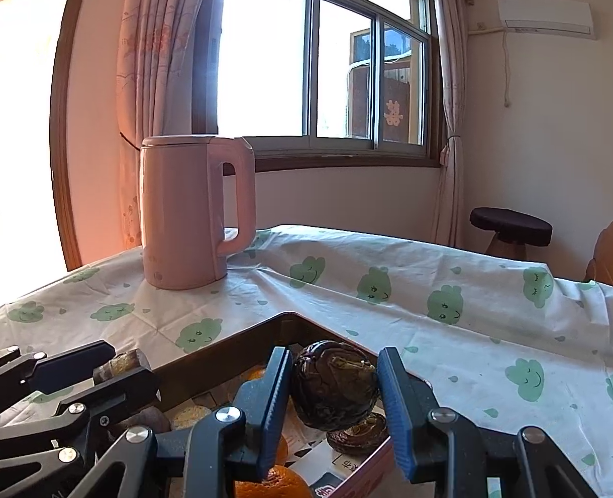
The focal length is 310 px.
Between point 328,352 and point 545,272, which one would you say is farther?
point 545,272

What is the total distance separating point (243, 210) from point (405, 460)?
0.377 metres

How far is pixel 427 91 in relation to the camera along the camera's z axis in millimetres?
1951

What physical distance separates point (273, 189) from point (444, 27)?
5.865 feet

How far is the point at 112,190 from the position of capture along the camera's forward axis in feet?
2.954

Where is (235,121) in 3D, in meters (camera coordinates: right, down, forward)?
(-0.315, -0.559, 1.243)

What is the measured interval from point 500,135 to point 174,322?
2504mm

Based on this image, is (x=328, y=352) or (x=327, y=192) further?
(x=327, y=192)

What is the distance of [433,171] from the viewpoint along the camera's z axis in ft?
6.881

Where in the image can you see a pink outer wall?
(354, 497)

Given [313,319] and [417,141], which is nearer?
[313,319]

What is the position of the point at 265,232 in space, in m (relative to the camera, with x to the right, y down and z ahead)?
(-0.066, -0.028, 0.498)

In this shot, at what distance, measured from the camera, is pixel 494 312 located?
29.7 centimetres

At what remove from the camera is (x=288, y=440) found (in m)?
0.185

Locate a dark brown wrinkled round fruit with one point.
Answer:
[333, 384]

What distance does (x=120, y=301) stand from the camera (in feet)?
1.240

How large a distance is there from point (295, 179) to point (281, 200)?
4.54 inches

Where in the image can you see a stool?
(509, 227)

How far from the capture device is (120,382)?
0.357 feet

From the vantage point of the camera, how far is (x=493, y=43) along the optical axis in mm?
1740
